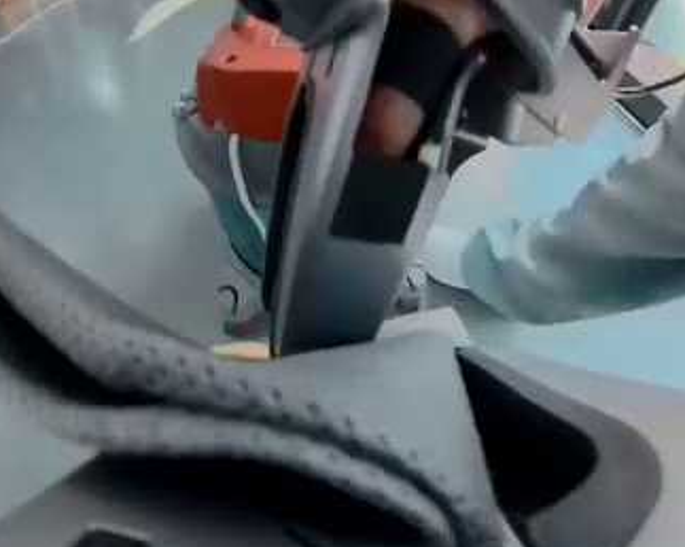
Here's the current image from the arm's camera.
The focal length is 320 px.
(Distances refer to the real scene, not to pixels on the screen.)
- est. distance the point at (232, 109) to the point at (272, 71): 2.2 inches
- the point at (194, 206) compared to the point at (208, 111), nearer: the point at (208, 111)
- lens-to-point at (232, 109) distance: 10.2 inches
- range to the point at (191, 130): 12.8 inches
